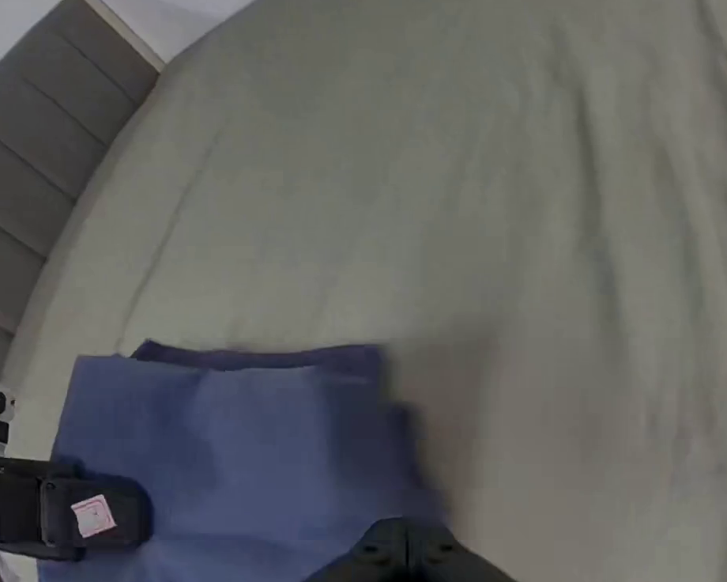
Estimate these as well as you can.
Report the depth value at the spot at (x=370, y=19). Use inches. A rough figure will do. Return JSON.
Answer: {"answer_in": 18}
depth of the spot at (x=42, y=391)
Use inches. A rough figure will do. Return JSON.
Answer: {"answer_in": 19}
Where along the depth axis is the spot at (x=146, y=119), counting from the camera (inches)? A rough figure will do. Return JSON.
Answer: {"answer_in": 32}
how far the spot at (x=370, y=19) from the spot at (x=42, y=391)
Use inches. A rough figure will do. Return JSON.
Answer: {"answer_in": 24}
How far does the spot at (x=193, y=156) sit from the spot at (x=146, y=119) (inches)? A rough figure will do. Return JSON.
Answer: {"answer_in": 16}
